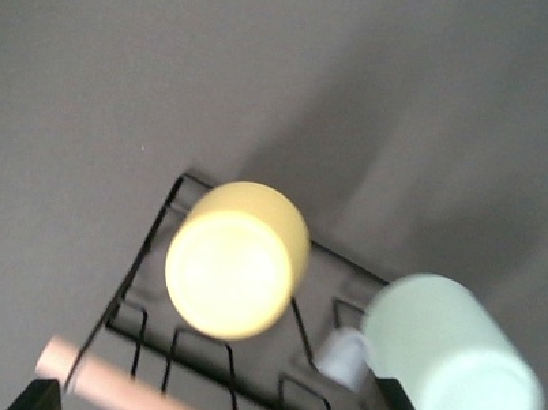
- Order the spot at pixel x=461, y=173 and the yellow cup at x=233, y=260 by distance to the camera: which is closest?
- That's the yellow cup at x=233, y=260.
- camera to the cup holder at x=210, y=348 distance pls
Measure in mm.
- About 400 mm from the camera.
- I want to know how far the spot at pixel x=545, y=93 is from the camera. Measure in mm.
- 382 mm or so.
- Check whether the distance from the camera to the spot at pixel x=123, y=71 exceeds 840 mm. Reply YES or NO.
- NO
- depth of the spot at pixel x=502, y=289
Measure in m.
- Maybe 0.407 m.
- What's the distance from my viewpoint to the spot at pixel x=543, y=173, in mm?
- About 393 mm from the camera.
